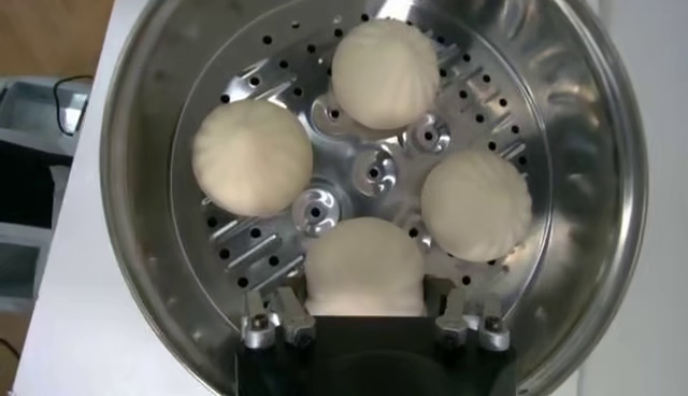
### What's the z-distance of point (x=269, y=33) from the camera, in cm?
26 cm

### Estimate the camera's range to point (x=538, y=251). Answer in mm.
263 mm

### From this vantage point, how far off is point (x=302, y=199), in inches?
10 in

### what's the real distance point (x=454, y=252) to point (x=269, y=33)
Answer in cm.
20 cm

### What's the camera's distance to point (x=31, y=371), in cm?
35 cm

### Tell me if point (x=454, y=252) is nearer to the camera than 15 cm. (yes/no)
no

